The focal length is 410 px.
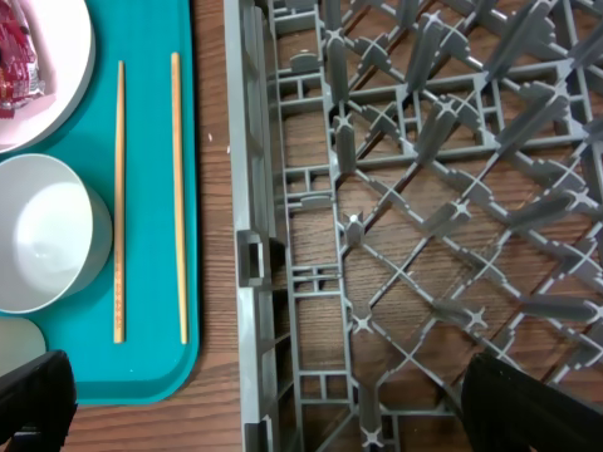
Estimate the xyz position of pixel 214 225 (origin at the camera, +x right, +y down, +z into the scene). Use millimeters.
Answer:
(-69, 0, 318)

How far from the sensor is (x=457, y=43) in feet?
0.924

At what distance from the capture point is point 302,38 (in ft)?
1.062

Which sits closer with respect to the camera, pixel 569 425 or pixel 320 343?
pixel 569 425

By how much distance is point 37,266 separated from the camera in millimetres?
325

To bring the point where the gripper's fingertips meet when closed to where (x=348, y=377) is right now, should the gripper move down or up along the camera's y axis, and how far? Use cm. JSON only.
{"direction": "down", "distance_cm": 6.5}

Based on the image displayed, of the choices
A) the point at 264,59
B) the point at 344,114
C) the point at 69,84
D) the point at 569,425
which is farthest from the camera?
the point at 69,84

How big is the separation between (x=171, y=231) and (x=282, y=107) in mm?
130

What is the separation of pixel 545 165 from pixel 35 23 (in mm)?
442

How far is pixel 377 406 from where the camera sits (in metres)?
0.257

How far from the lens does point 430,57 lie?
0.804 ft

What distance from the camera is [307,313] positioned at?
0.957ft

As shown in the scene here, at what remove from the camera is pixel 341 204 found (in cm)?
29.9

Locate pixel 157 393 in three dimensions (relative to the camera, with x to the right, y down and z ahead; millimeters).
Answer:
(-105, 122, 289)

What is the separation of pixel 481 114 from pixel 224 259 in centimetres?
20.8

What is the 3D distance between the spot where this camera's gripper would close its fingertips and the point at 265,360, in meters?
0.124

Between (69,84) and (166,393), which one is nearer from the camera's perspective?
(166,393)

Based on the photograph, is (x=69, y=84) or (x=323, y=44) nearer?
(x=323, y=44)

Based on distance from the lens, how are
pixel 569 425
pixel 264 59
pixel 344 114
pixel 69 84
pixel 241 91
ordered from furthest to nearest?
1. pixel 69 84
2. pixel 344 114
3. pixel 264 59
4. pixel 241 91
5. pixel 569 425

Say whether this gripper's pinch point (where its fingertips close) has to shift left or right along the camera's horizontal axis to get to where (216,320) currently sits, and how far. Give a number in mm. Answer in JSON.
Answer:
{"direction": "left", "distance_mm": 56}

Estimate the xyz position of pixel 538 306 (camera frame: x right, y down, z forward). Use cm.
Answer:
(13.8, 4.8, 25.0)

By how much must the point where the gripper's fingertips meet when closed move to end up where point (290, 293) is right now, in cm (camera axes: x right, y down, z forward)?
(0.0, 1.3, 19.5)

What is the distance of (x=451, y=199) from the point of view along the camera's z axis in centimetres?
28.8

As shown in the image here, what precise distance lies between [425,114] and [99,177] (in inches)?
10.41

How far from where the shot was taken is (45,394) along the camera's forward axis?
0.079 meters

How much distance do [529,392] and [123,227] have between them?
1.020 ft
